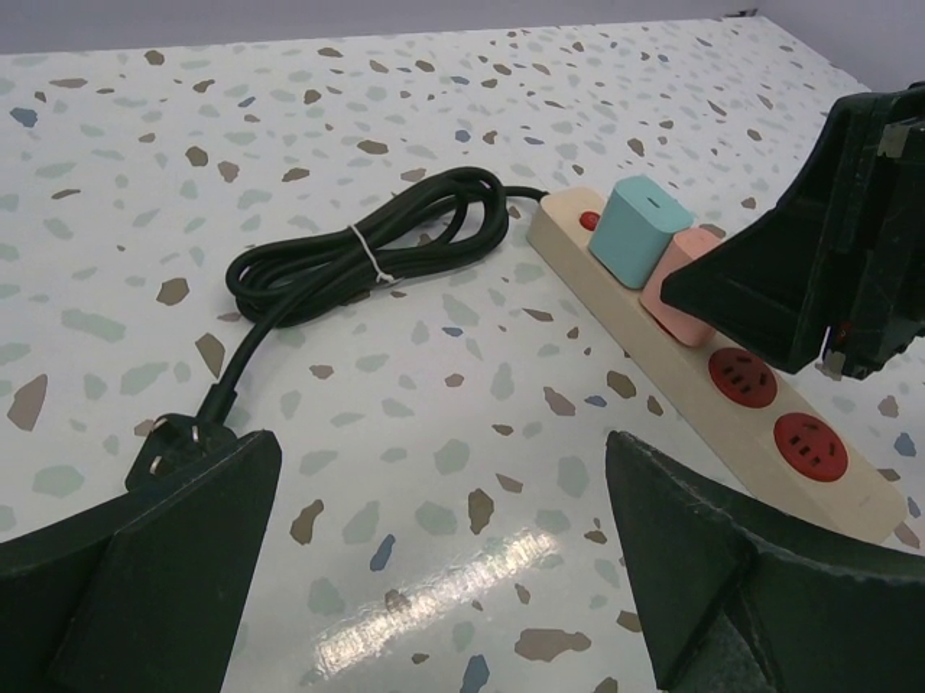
Ranked by vertical place in the image, with rank 1 nearest the top edge, which of the strip or the pink plug at (664,311) has the lower-numbered rank?
=> the pink plug
Reading this photo right to left, which comes first, the pink plug at (664,311) or the strip?
=> the strip
In a y-up frame laid over the photo, is the y component of the offset vector from the teal plug at (642,231) toward the strip positive or negative?
=> negative
Pushing the teal plug at (642,231) over toward the strip: right or left, camera view?
=> right
